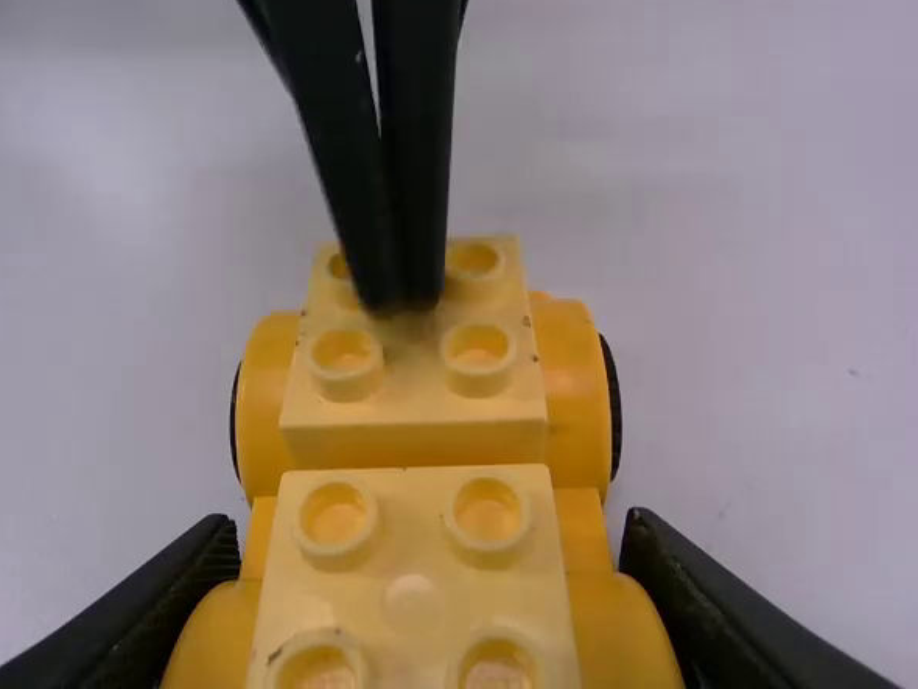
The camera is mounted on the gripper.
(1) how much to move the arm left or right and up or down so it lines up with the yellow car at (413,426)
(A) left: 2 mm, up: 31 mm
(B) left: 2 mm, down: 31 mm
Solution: A
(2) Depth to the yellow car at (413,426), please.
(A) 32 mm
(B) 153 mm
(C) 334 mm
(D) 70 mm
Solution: D
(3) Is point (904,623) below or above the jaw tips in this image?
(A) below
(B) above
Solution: A
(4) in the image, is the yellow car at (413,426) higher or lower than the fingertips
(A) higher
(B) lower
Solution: A
